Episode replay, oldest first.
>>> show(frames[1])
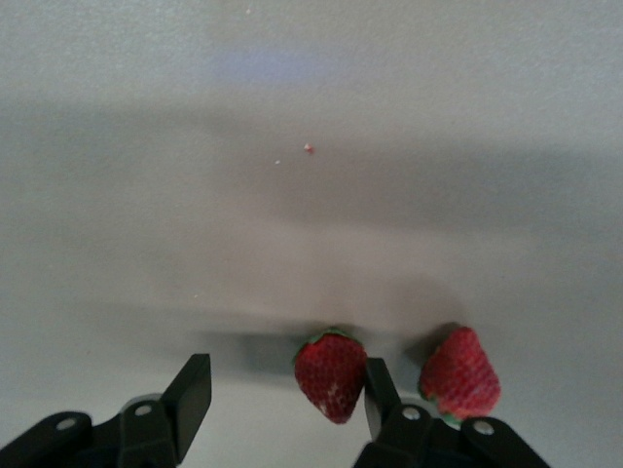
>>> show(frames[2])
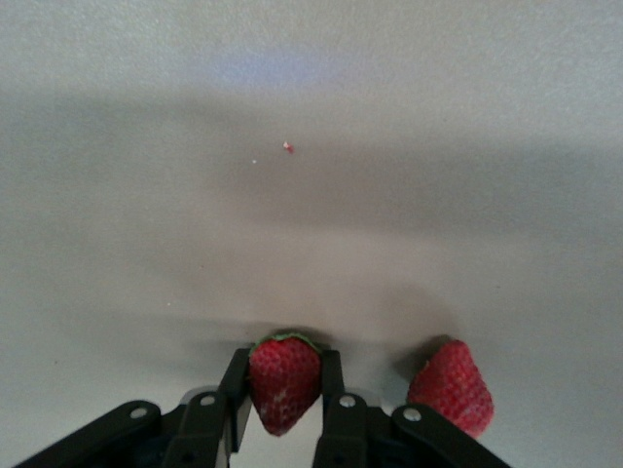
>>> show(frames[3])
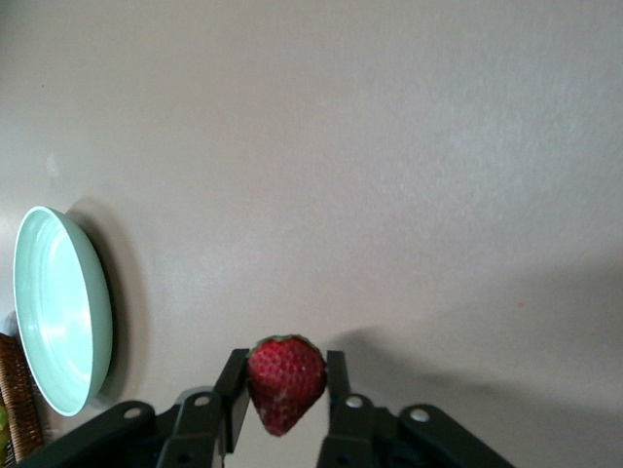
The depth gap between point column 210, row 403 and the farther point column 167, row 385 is 168 mm.
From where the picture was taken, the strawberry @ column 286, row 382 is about 134 mm away.
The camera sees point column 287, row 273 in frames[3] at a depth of 200 mm.
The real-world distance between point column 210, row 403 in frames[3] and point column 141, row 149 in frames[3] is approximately 224 mm.
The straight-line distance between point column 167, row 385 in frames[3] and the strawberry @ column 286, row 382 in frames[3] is 190 mm.
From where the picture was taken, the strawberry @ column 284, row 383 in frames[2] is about 136 mm away.
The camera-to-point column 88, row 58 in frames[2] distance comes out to 120 mm.
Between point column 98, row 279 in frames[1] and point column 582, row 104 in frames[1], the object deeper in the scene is point column 98, row 279 in frames[1].
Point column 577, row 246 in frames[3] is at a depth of 122 mm.
